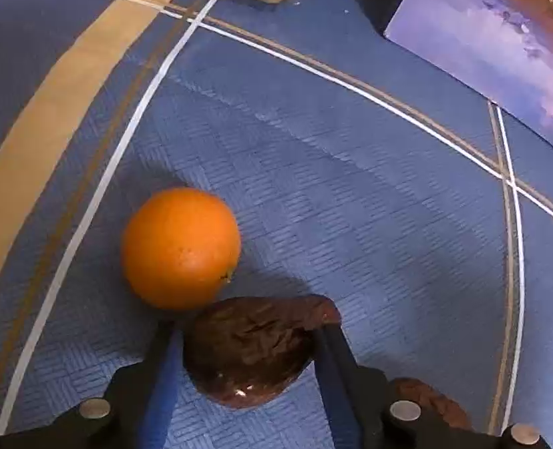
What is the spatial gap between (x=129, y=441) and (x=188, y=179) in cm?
10.2

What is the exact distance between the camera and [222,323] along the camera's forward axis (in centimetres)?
11.4

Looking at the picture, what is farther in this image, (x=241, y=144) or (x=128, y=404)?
(x=241, y=144)

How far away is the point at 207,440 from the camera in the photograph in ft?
0.39

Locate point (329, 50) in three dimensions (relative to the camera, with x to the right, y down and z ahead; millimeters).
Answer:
(30, -95, 210)

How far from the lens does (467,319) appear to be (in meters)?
0.17

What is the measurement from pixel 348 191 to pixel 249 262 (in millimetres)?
56

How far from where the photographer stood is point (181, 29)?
181 millimetres

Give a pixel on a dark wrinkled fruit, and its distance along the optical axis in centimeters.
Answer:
(247, 358), 11.0 centimeters

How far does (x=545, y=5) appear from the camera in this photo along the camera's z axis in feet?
0.63

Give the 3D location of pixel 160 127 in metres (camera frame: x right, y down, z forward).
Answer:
(-0.046, -0.038, 0.155)

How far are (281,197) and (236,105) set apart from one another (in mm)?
47

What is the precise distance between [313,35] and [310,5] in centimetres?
3.0

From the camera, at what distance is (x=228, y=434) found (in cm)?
12.2

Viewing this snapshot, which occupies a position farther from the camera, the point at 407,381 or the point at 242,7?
the point at 242,7

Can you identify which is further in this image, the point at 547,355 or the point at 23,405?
the point at 547,355

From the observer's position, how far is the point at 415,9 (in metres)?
0.22

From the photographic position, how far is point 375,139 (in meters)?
0.19
